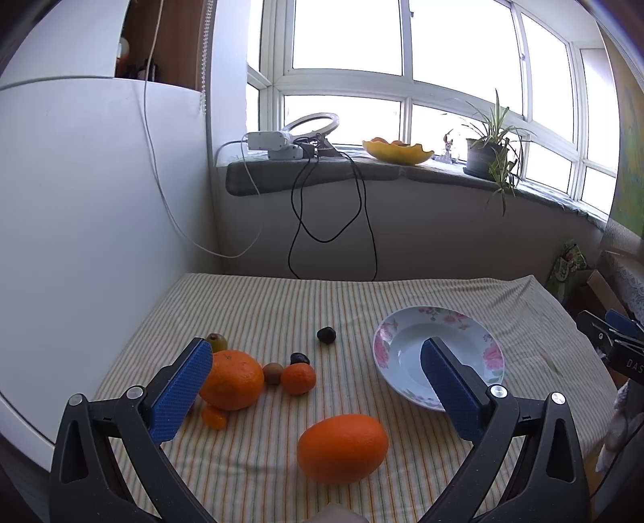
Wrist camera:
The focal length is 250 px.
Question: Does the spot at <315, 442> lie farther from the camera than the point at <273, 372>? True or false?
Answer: false

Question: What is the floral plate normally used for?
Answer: Eating

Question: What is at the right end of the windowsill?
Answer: A potted plant

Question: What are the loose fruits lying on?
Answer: They are lying on a table covered with a striped cloth.

